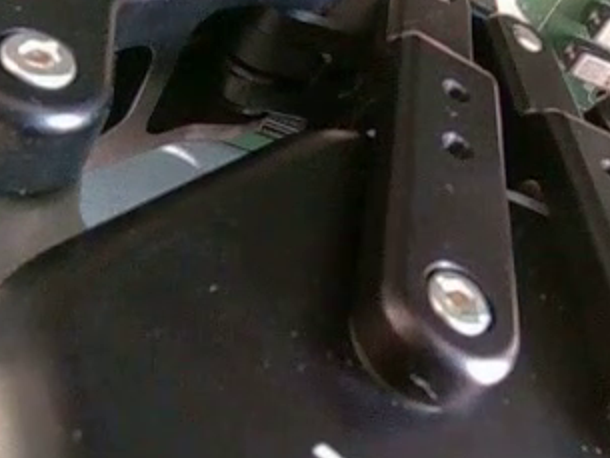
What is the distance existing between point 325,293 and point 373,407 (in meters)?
0.011

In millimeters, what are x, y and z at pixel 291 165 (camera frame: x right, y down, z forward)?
(-1, -6, 78)

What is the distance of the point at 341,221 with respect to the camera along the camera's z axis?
0.074 m

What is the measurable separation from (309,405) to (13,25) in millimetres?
43

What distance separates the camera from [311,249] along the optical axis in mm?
70

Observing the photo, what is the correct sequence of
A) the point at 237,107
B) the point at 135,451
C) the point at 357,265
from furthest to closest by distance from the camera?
the point at 237,107
the point at 357,265
the point at 135,451

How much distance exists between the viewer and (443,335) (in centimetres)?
6.0

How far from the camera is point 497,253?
0.232 feet

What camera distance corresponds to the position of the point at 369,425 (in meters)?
0.058

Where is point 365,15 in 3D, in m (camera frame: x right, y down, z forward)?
(0.008, -0.030, 0.109)

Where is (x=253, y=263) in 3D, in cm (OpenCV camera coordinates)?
(-0.4, 0.3, 6.6)

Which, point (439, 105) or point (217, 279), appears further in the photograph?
point (439, 105)

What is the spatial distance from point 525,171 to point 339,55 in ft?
0.097

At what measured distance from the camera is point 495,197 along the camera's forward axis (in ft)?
0.255

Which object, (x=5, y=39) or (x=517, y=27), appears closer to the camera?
(x=5, y=39)

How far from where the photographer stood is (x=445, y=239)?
6.9cm

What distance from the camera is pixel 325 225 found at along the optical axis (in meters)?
0.073

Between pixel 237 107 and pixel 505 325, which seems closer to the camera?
pixel 505 325

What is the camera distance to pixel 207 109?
0.105m

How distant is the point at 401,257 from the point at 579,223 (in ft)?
0.093

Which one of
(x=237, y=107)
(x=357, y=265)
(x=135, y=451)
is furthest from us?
(x=237, y=107)

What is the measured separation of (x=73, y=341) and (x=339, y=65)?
0.064 meters
